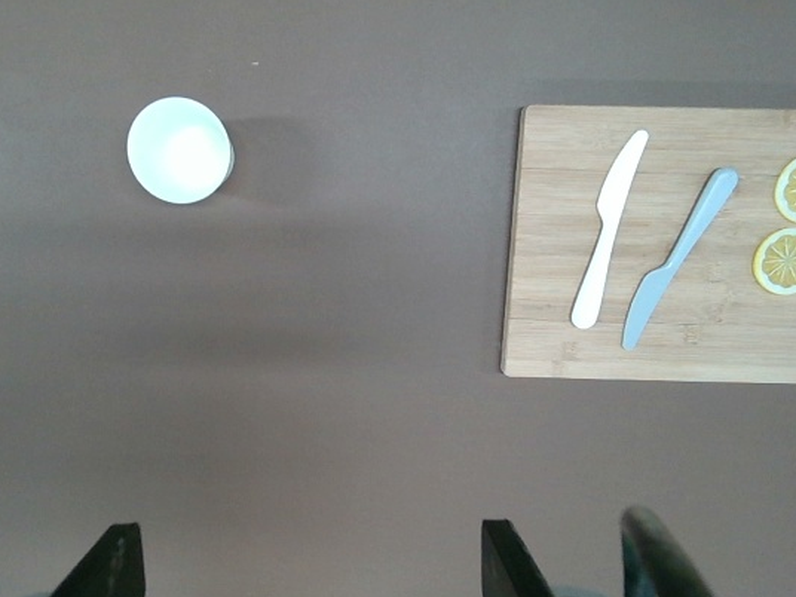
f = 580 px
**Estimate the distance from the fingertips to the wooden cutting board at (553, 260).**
The distance separating the wooden cutting board from the fingertips is 40.6 cm.

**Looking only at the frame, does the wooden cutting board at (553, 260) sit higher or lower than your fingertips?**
In the frame, the wooden cutting board at (553, 260) appears higher than the fingertips.

